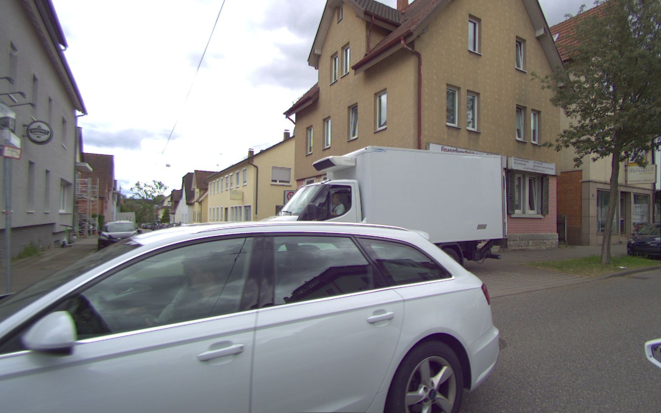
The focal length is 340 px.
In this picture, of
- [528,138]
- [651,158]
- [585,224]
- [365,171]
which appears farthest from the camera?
[651,158]

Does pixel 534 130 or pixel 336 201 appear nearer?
pixel 336 201

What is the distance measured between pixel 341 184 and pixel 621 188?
70.2 feet

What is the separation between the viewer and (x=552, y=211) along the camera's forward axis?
16511 mm

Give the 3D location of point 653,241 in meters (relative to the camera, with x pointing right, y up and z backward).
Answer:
(12.62, -1.24, -13.35)

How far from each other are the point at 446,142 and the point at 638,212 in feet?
61.3

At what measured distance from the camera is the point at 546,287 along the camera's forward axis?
7.44m

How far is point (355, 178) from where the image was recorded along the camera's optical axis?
7658 mm

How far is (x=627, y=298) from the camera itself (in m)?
6.45

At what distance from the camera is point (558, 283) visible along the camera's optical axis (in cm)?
795

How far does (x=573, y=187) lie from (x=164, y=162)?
30.3m

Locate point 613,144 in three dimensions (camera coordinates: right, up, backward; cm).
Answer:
(922, 204, -1115)

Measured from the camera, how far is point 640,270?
9.88 meters

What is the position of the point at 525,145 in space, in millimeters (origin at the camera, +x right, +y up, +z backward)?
(8636, 2725, -15212)

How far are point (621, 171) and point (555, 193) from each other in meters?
4.82

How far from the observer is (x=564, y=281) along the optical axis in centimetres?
810

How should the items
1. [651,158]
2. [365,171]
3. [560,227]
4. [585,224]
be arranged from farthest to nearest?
[651,158] → [585,224] → [560,227] → [365,171]

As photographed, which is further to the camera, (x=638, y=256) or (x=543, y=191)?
(x=543, y=191)

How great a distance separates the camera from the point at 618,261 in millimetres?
10931

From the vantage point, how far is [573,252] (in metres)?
13.9

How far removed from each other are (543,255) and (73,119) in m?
27.4

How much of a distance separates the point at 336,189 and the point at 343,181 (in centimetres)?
41

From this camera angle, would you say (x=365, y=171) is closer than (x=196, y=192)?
Yes
